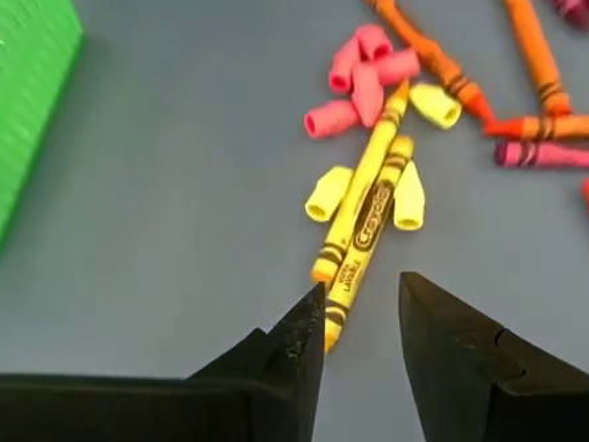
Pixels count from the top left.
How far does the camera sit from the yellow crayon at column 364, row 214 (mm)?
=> ~154 mm
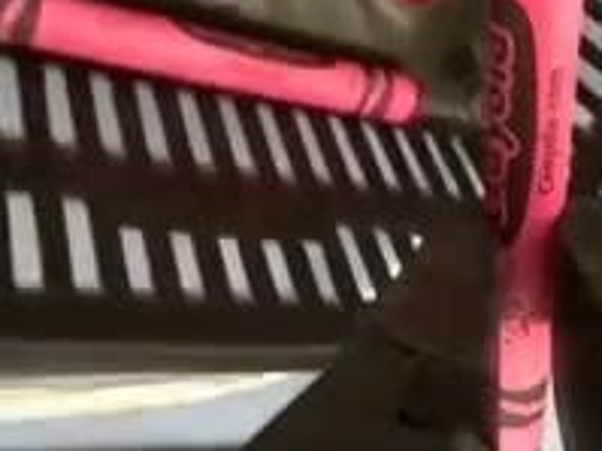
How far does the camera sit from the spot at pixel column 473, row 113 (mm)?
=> ~185 mm
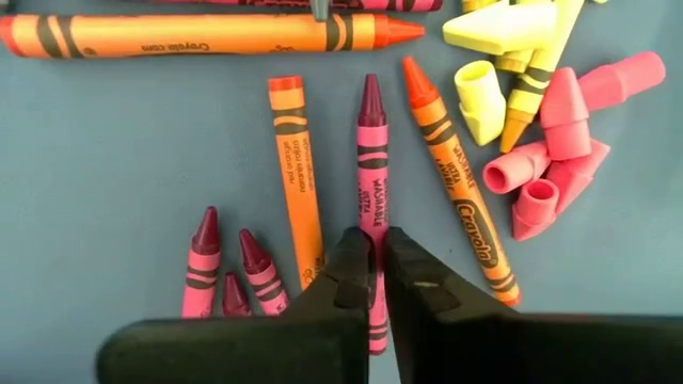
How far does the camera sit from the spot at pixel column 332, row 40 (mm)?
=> ~82 mm
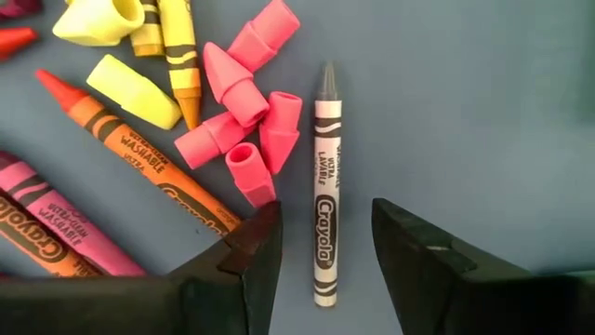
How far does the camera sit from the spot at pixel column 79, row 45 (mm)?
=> ~84 mm
